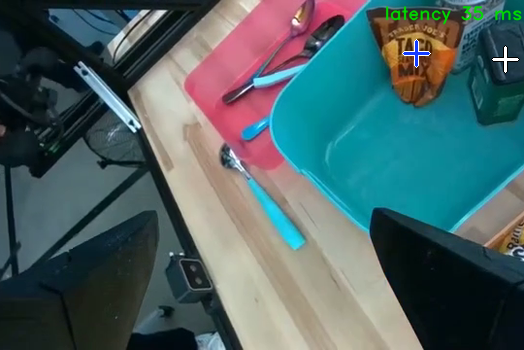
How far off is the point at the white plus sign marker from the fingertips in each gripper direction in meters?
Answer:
right: 0.205 m, then up: 0.053 m, then forward: 0.176 m
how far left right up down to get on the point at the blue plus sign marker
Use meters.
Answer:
right: 0.159 m, then up: 0.057 m
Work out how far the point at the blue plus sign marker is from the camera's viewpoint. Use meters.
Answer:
0.307 m
